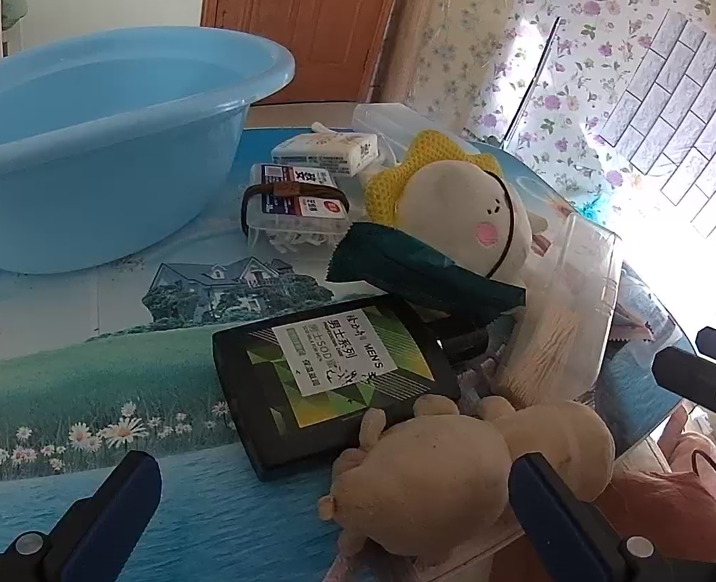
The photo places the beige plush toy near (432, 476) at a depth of 11 cm.
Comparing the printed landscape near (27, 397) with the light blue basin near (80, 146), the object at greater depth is the printed landscape.
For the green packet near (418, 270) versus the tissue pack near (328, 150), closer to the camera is the green packet.
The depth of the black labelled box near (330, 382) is 15 cm.
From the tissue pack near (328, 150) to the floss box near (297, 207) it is 8 cm.
